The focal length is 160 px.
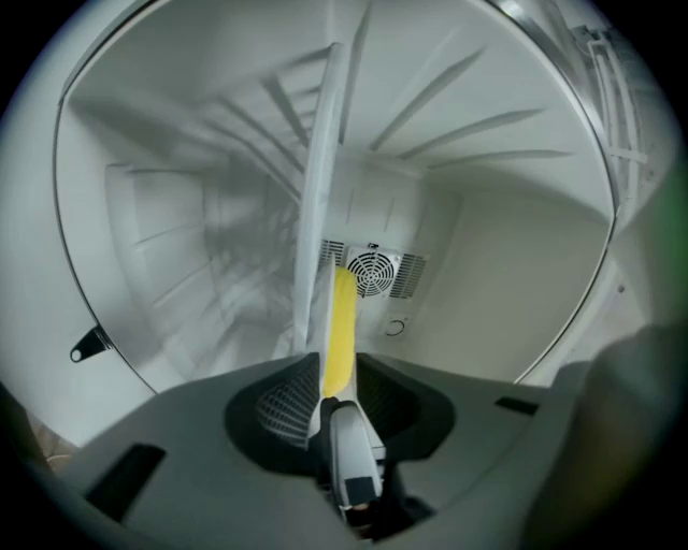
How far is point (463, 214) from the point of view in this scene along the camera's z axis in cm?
21.6

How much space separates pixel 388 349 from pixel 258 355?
27.0 centimetres

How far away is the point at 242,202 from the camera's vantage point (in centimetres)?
20.2

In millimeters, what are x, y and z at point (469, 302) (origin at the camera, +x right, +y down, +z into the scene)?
(183, 40, 202)

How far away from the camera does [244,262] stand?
246 mm

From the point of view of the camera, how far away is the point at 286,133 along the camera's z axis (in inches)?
5.73

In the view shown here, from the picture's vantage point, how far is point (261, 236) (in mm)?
230

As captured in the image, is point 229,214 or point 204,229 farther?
point 229,214

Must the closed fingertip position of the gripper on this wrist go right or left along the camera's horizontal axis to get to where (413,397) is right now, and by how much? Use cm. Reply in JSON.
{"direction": "right", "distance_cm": 2.0}

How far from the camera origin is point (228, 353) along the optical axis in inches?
9.56

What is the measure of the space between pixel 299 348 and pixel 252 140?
0.250 metres

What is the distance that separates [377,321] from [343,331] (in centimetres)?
18.8

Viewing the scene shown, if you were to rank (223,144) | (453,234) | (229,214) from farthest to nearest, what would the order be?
(453,234), (229,214), (223,144)

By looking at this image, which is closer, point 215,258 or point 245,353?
point 215,258

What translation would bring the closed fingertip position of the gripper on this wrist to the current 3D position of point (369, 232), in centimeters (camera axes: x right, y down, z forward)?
(2.9, -11.9, 12.9)

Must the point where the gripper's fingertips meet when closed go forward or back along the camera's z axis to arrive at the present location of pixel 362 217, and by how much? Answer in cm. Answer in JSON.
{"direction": "forward", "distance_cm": 11.8}

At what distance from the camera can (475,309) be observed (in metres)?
0.189

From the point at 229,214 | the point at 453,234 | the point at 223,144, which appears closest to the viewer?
the point at 223,144

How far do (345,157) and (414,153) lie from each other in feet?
0.290

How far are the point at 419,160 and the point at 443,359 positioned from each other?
0.296 m

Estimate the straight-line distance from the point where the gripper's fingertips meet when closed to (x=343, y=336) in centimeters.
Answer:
4.0

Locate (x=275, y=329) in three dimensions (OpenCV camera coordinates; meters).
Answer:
(-0.145, 0.114, 0.318)

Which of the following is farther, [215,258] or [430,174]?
[215,258]

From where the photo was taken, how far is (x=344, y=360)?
0.135 m

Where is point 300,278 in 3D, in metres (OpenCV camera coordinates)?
(-0.025, 0.002, 0.088)

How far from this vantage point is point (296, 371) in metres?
0.074

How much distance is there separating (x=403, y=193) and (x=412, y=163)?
0.045 m
